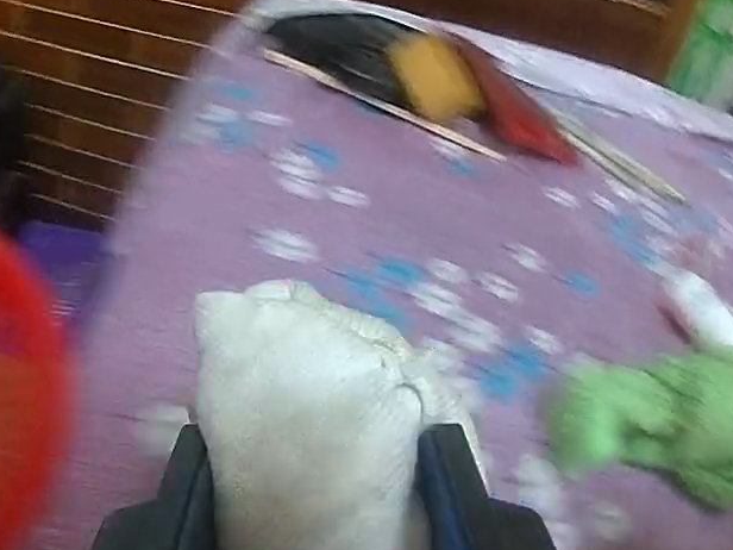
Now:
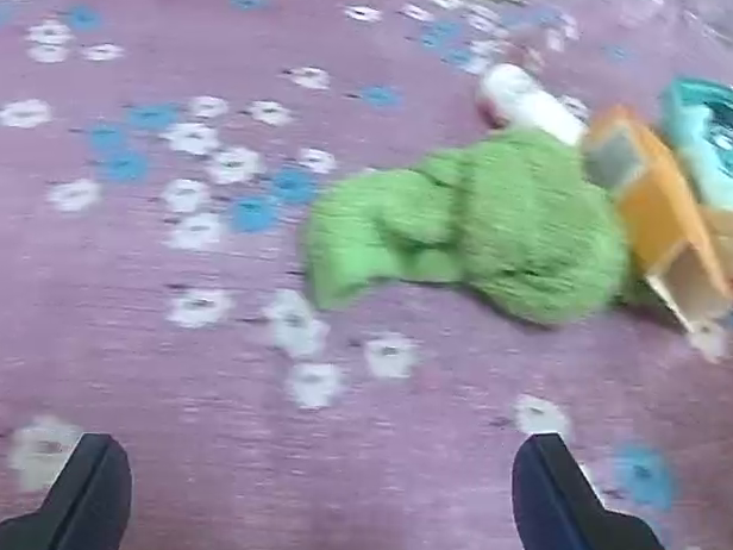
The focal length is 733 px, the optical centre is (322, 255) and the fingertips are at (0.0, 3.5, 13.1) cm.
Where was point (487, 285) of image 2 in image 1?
[688, 473]
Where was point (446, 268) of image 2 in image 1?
[656, 455]
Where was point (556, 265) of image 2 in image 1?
out of view
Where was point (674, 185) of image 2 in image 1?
out of view
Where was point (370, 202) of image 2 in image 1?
[615, 396]
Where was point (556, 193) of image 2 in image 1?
out of view
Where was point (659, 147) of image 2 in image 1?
out of view
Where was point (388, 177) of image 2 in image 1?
[621, 373]
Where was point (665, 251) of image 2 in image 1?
out of view
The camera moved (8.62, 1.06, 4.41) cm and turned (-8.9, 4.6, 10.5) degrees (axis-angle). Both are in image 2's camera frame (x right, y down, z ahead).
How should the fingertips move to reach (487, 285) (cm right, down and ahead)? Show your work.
Match in image 1: (688, 473)
Lens distortion: too large to triangulate
Depth by eye ≈ 26.2 cm
Right of the camera = (x - centre x) * depth / focal length = (487 - 322) * 26.2 / 733 = 5.9 cm
Down from the camera = (y - centre y) * depth / focal length = (285 - 255) * 26.2 / 733 = 1.1 cm
Offset = (right, down, depth) - fingertips = (5.9, 1.1, 26.2) - (0.0, 3.5, 13.1) = (5.9, -2.4, 13.1) cm
Is that point where the fingertips would close? no
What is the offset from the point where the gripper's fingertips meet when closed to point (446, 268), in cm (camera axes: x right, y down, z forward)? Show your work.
Match in image 1: (656, 455)
Lens distortion: too large to triangulate
Depth by eye ≈ 26.6 cm
Right of the camera = (x - centre x) * depth / focal length = (446 - 322) * 26.6 / 733 = 4.5 cm
Down from the camera = (y - centre y) * depth / focal length = (268 - 255) * 26.6 / 733 = 0.5 cm
Offset = (right, down, depth) - fingertips = (4.5, 0.5, 26.6) - (0.0, 3.5, 13.1) = (4.5, -3.0, 13.5) cm
Is that point where the fingertips would close? no
